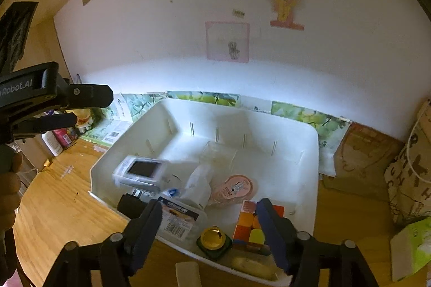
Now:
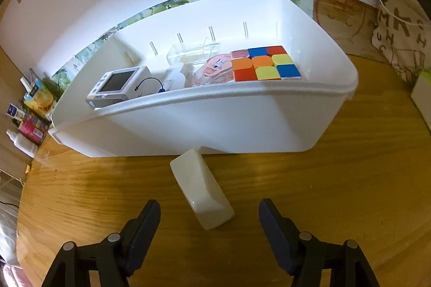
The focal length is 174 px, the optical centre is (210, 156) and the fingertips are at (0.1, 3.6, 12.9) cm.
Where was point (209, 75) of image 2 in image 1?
[225, 197]
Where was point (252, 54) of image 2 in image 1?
[257, 210]
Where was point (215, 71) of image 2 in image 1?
[230, 195]
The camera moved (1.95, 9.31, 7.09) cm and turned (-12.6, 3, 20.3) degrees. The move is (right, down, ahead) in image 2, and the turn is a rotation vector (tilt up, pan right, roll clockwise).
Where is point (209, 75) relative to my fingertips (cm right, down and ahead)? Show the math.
In image 1: (225, 197)
Lens distortion: too large to triangulate
Estimated depth: about 19.2 cm
Right of the camera: about -0.1 cm
Down from the camera: about -9.7 cm
Offset = (right, down, depth) - fingertips = (-0.1, -9.7, 19.2) - (0.1, 3.6, 12.9) = (-0.2, -13.3, 6.3) cm
Between the fingers? no
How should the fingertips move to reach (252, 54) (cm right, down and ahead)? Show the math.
In image 1: (257, 210)
Lens distortion: too large to triangulate
Estimated depth: about 13.4 cm
Right of the camera: about 3.8 cm
Down from the camera: about -9.2 cm
Offset = (right, down, depth) - fingertips = (3.8, -9.2, 13.4) - (0.1, 3.6, 12.9) = (3.7, -12.8, 0.5) cm
Between the fingers? no
